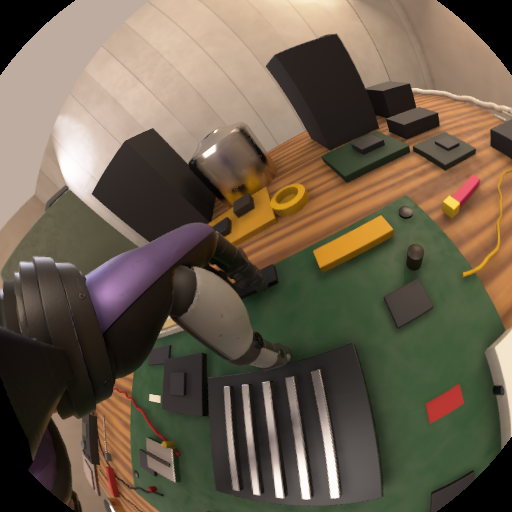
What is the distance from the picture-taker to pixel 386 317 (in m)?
0.20

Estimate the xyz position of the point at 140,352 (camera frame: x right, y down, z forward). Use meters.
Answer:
(-0.062, 0.052, 0.079)

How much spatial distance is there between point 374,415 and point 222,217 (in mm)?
637

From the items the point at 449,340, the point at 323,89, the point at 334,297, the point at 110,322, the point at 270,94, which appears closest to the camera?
the point at 110,322

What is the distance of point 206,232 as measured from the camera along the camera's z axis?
184mm

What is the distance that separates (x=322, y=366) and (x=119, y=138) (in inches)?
88.32

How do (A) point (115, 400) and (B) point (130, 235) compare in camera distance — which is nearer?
(A) point (115, 400)

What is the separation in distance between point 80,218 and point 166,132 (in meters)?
1.13

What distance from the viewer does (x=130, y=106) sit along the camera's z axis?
1084 mm

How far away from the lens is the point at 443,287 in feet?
0.54

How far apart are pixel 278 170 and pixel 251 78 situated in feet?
4.22

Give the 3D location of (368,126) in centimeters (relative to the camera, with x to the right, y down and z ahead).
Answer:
(38.0, -43.7, 45.2)

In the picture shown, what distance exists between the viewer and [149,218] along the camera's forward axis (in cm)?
63.7

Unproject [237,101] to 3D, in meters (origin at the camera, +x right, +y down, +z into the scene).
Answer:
(-0.161, -1.345, 1.254)

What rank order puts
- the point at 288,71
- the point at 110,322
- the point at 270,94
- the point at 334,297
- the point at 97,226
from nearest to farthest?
the point at 110,322, the point at 334,297, the point at 288,71, the point at 97,226, the point at 270,94

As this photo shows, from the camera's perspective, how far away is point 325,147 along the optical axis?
553 millimetres

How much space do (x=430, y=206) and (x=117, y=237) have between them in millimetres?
1446

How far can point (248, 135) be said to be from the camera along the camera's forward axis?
515mm

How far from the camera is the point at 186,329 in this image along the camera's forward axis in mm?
126

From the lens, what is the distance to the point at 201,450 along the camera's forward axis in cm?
20.2

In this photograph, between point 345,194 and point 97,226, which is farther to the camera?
point 97,226

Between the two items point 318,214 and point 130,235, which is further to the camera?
point 130,235

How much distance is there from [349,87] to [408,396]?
2.383ft
